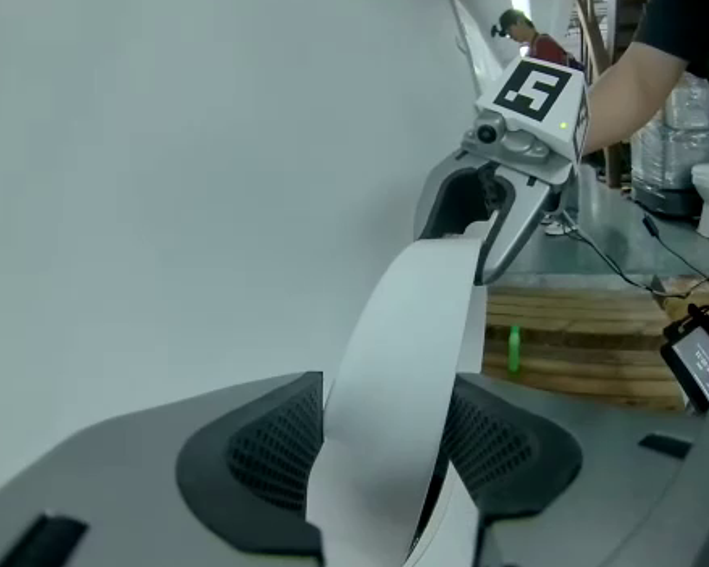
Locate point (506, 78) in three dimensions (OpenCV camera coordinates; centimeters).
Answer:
(13.0, -17.9, 14.3)

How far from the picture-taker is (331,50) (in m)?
0.435

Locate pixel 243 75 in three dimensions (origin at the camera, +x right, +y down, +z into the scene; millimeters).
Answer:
(-203, -345, 315)

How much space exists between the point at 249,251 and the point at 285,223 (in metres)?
0.082

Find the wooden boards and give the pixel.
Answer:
(598, 343)

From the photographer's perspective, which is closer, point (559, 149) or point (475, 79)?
point (559, 149)

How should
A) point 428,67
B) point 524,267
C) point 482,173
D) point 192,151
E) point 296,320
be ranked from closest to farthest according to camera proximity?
1. point 482,173
2. point 192,151
3. point 296,320
4. point 428,67
5. point 524,267

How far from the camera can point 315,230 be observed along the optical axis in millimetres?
474

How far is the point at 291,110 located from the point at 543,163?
1.451 feet

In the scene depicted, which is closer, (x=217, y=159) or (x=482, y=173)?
(x=482, y=173)

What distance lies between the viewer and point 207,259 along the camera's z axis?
33.5 centimetres

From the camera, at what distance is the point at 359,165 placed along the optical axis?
549 millimetres

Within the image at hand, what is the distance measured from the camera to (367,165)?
22.44 inches

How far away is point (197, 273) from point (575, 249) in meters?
1.849

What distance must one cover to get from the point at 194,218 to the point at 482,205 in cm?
37.3

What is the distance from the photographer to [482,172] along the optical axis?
0.189 metres

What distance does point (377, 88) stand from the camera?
0.570 m

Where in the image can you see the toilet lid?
(396, 369)

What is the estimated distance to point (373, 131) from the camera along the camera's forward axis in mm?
577
